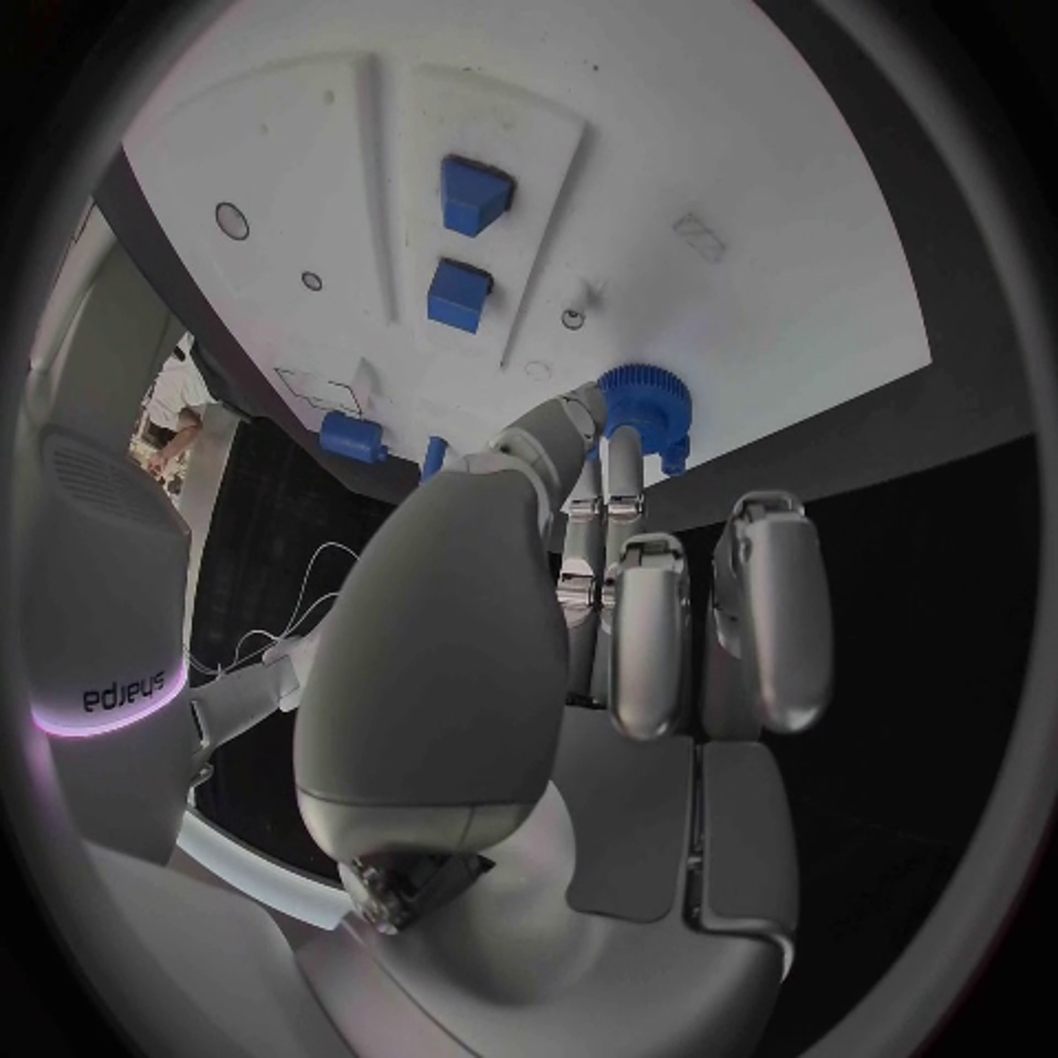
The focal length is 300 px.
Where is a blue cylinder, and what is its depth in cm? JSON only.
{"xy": [342, 435], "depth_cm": 25.4}
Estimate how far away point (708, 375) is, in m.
0.13
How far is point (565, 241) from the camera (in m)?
0.09
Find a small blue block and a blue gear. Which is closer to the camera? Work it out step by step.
Small blue block: pixel (457, 296), depth ~ 9.8 cm
Blue gear: pixel (655, 402), depth ~ 14.3 cm
Comparison: 9.8 < 14.3
Closer: small blue block
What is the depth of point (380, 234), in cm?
9.0
